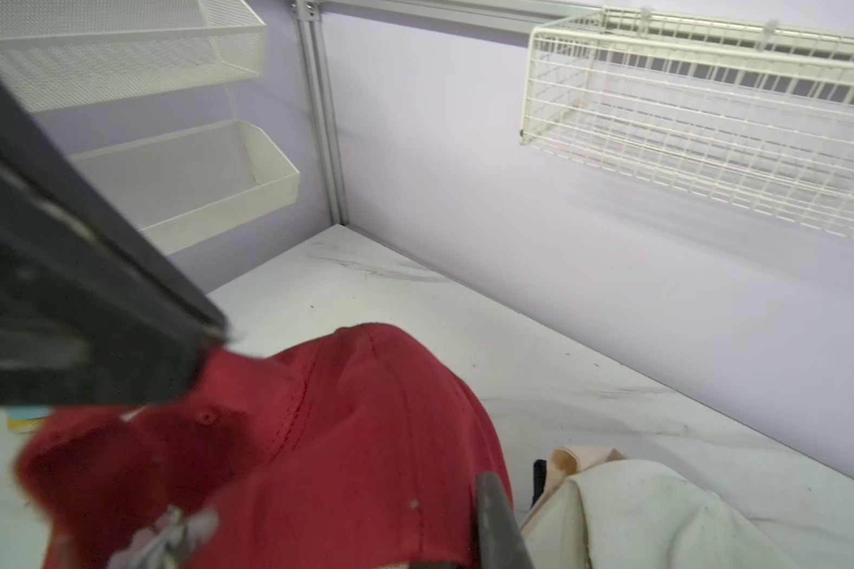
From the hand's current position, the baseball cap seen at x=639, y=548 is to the right.
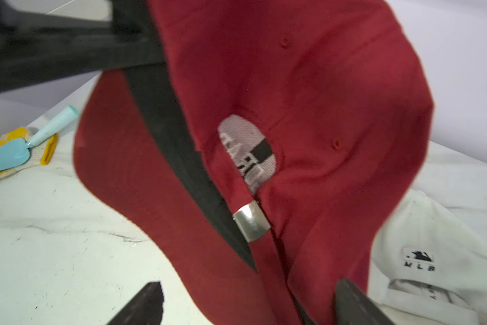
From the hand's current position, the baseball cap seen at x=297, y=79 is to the right.
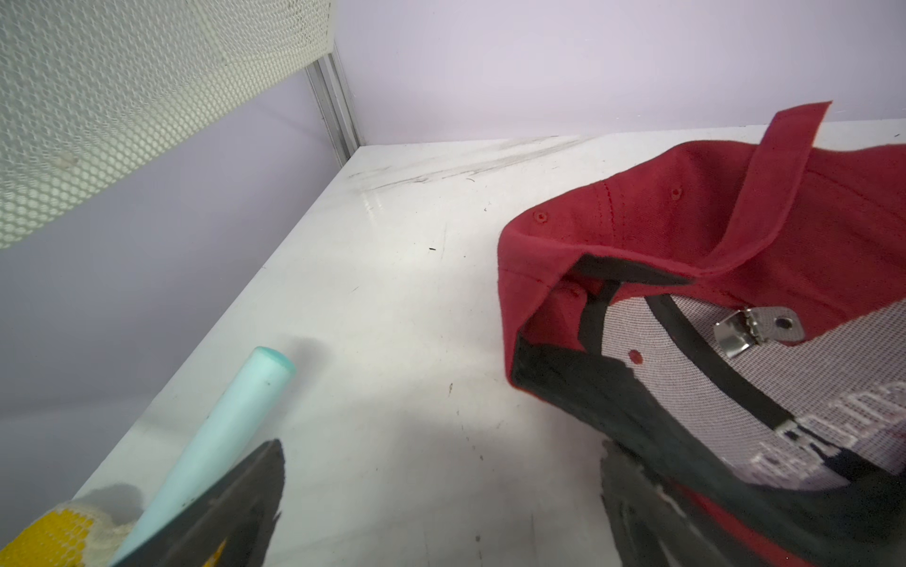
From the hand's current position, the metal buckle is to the right.
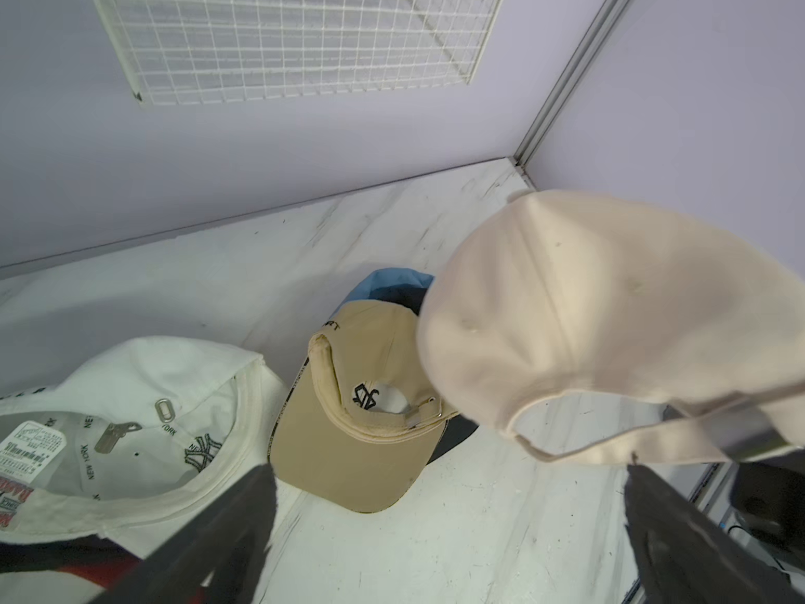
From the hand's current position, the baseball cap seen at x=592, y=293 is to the right.
